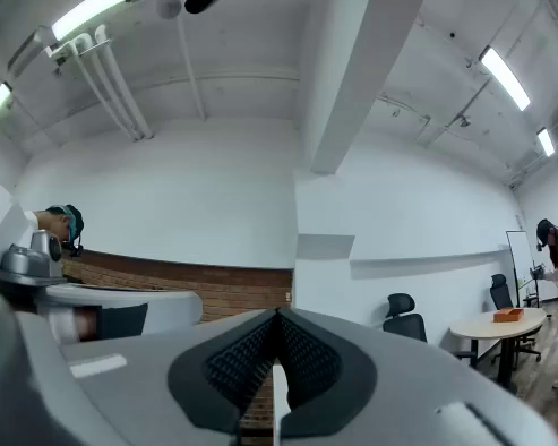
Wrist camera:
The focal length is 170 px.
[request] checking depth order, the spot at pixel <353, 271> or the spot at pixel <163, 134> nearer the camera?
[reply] the spot at pixel <353, 271>
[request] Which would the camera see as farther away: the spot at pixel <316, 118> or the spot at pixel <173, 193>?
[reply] the spot at pixel <173, 193>
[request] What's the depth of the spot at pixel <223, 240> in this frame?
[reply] 1.22 m
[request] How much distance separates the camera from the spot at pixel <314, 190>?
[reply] 1.20 m
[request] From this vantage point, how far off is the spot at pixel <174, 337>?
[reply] 0.06 m
